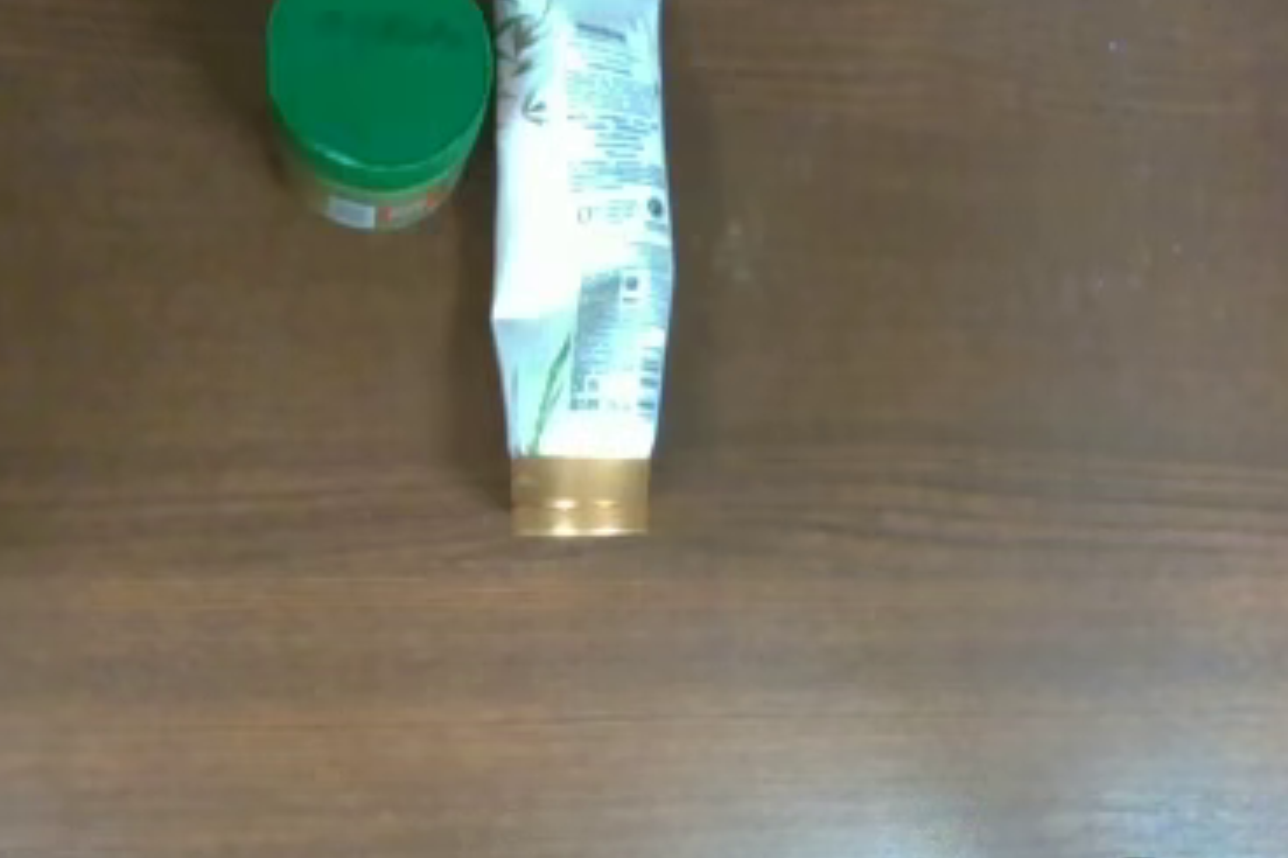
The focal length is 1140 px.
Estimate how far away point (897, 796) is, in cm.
45.3
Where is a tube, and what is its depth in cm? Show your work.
Position in the image: (582, 285)
Edge pixels: (500, 221), (671, 218)
Apparent size = √((671 − 500)² + (221 − 218)²) = 171 px
Real size ≈ 5.9 cm
Distance = focal length × real size ÷ apparent size = 1140 × 5.9 ÷ 171 = 39.3 cm
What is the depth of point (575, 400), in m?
0.382
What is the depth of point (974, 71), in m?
0.448
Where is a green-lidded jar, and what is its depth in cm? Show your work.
Position in the image: (379, 36)
Edge pixels: (271, 87), (488, 87)
Apparent size = 488 − 271 = 217 px
Real size ≈ 6.3 cm
Distance = focal length × real size ÷ apparent size = 1140 × 6.3 ÷ 217 = 33.1 cm
